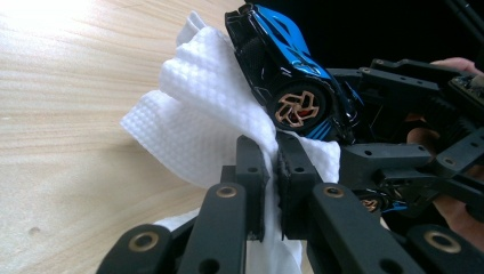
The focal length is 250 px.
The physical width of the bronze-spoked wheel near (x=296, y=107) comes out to 2.2 centimetres.
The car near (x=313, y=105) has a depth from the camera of 10.0 centimetres.
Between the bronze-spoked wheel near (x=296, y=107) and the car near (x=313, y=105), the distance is 0.7 centimetres.
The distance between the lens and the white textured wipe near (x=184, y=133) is 10.6 centimetres.
